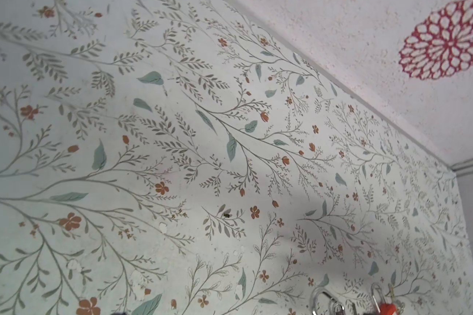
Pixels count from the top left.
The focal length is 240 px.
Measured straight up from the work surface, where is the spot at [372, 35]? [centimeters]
Measured up from the work surface, the spot at [372, 35] is at 8.5 cm.
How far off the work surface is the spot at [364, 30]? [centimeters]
The spot at [364, 30] is 8.2 cm above the work surface.
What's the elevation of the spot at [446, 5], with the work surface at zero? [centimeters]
The spot at [446, 5] is 18.8 cm above the work surface.
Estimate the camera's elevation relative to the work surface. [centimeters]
The camera is 27.8 cm above the work surface.
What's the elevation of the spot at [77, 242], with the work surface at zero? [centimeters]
Relative to the work surface, the height of the spot at [77, 242] is 0.0 cm.
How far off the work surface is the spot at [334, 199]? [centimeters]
Measured up from the work surface, the spot at [334, 199] is at 0.0 cm.
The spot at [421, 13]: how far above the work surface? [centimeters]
Relative to the work surface, the height of the spot at [421, 13] is 15.8 cm.
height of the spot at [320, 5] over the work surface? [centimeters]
Measured up from the work surface, the spot at [320, 5] is at 6.4 cm.
